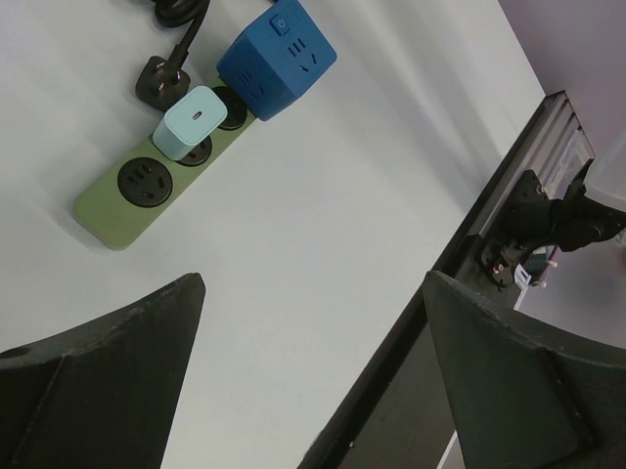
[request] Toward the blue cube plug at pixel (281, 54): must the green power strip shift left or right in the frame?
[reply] right
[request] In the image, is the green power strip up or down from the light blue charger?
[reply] down
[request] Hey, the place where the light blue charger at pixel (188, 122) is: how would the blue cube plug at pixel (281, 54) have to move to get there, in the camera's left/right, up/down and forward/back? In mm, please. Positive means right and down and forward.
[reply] [-60, 56, -21]
